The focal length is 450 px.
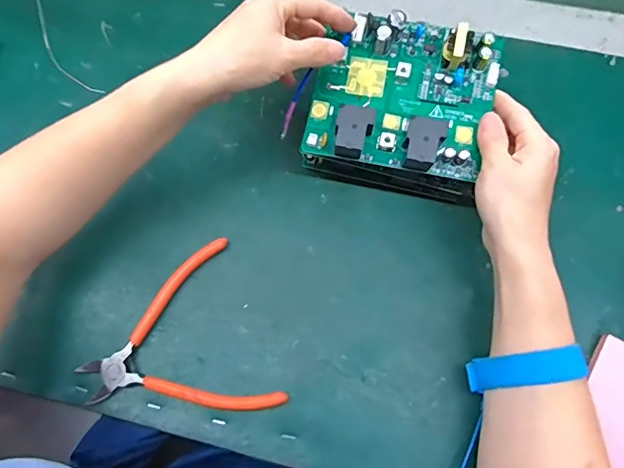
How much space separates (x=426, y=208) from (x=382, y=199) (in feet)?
0.117

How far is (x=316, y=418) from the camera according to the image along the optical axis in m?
0.328

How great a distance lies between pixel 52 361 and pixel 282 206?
21.6 cm

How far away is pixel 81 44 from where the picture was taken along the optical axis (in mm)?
408

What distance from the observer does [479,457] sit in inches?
12.07

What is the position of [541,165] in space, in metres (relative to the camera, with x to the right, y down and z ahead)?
(0.145, -0.044, 0.296)

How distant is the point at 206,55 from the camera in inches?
10.65

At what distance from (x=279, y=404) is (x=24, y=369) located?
197 mm

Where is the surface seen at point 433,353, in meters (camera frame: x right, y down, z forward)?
(0.091, 0.090, 0.345)

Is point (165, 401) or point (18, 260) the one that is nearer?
point (18, 260)

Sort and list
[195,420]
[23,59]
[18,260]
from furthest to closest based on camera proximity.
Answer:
[23,59] → [195,420] → [18,260]

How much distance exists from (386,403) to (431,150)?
0.607 ft

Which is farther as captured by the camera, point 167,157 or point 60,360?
point 167,157

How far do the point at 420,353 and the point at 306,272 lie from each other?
10.5cm

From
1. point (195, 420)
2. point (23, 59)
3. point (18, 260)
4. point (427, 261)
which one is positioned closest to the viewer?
point (18, 260)

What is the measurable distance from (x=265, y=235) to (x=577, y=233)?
0.824 feet

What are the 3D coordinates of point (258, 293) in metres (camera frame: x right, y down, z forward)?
(-0.043, 0.047, 0.353)

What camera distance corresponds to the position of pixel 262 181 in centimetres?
38.5

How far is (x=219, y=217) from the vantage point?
1.224 ft

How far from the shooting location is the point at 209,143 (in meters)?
0.389

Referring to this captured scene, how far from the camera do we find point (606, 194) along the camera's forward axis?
385 millimetres

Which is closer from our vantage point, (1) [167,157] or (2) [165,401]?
(2) [165,401]

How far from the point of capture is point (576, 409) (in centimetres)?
27.5
